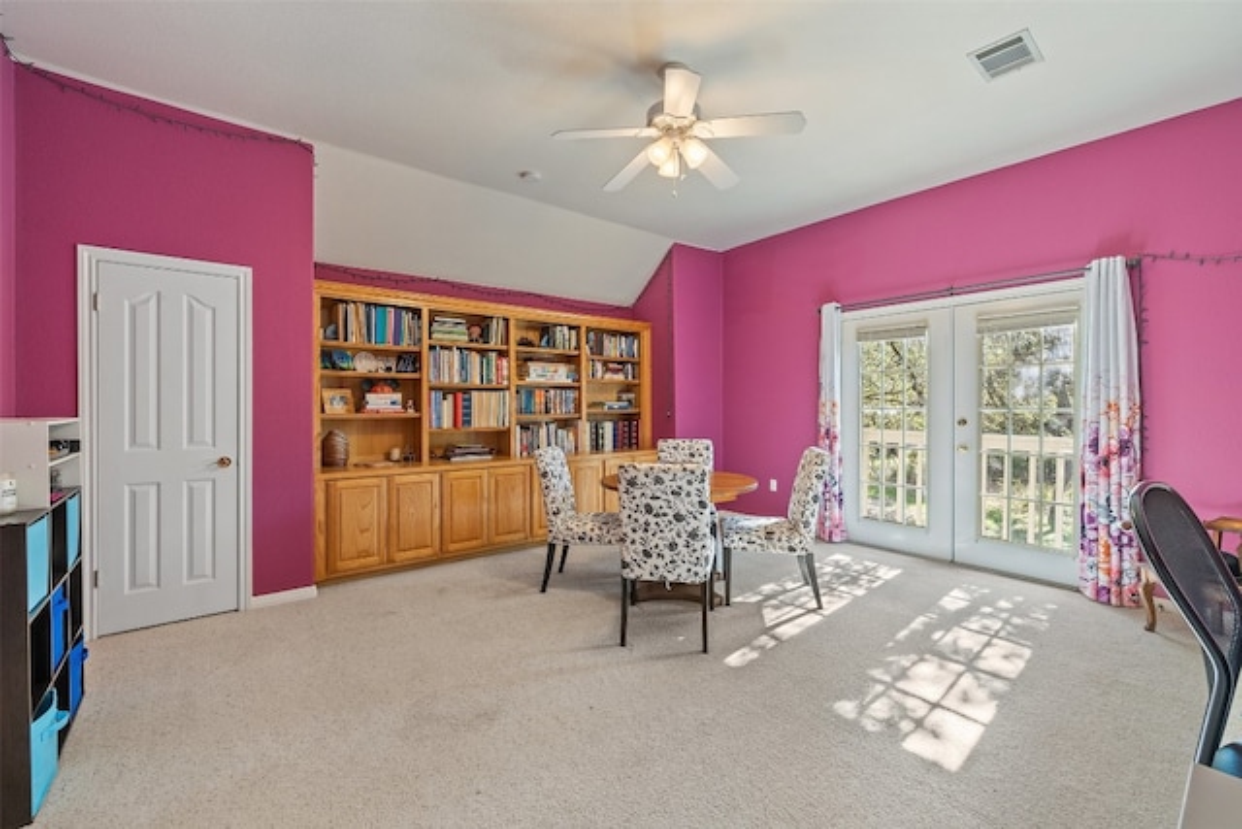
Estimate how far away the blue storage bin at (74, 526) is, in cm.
226.2
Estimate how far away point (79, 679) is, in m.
2.174
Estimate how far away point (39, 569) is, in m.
1.792
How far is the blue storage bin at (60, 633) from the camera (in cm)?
201.8
